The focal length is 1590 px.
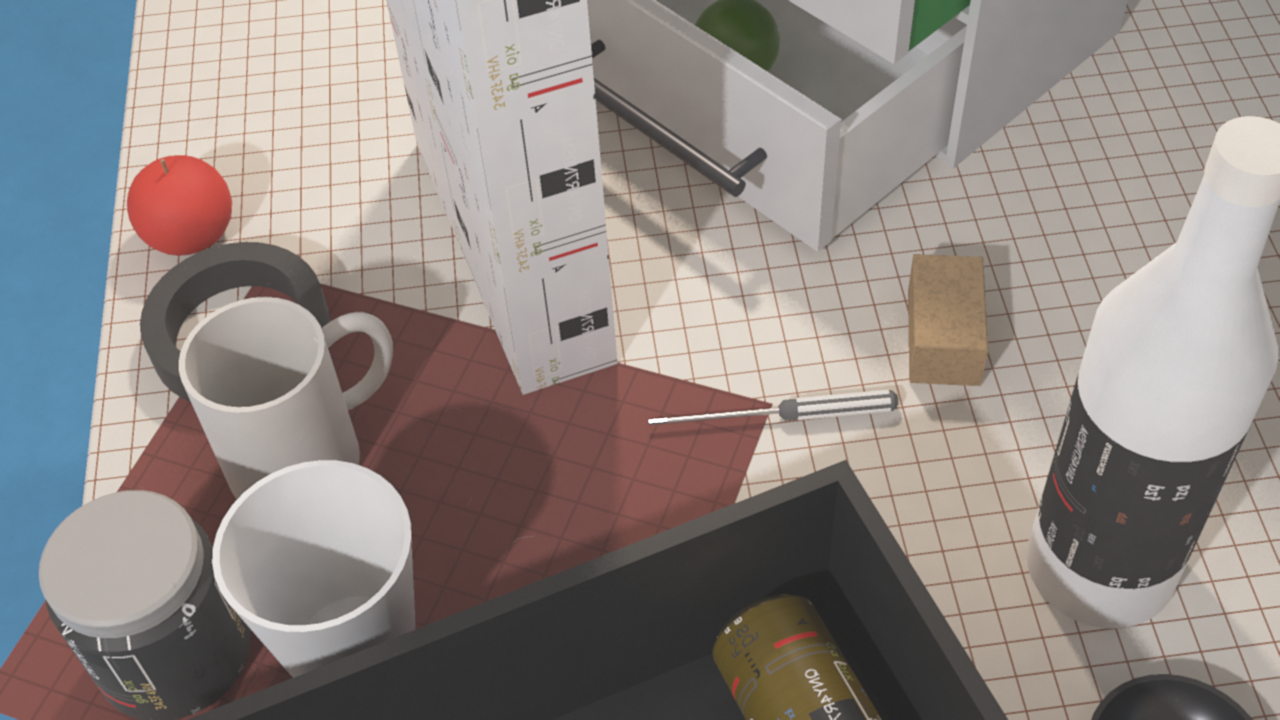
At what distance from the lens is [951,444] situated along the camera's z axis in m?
0.868

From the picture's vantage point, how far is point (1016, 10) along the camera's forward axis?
0.928 m

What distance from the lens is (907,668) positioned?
0.714 m

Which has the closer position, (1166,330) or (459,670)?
(1166,330)

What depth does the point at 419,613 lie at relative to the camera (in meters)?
0.817

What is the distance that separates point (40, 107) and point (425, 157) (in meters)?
1.316

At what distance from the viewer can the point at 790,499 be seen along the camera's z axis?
0.710 meters

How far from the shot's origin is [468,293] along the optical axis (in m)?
0.947

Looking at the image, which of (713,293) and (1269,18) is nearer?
(713,293)

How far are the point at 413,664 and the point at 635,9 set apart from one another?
1.419 ft

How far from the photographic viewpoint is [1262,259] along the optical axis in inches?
36.95

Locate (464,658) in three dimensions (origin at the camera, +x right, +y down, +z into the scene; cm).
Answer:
(-7.7, 13.1, 69.5)

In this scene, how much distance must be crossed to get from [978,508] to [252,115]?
1.764 feet

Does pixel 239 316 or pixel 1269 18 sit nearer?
pixel 239 316

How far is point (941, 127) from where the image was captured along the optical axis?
975 millimetres

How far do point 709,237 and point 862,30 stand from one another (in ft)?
0.525

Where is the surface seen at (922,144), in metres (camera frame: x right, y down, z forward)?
(0.172, -0.131, 0.969)
